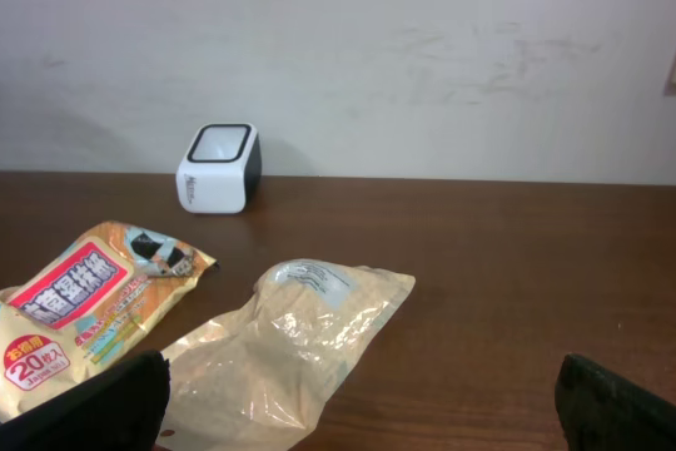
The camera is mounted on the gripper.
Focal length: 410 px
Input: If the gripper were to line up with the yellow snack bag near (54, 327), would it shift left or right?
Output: left
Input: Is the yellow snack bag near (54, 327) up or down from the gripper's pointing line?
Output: down
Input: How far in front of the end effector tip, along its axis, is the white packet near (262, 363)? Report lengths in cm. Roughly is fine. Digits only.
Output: 15
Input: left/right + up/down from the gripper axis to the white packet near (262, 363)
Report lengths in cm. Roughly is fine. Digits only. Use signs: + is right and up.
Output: [-7, -14]
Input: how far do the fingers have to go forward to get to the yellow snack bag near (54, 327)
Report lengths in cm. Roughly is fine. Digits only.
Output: 17
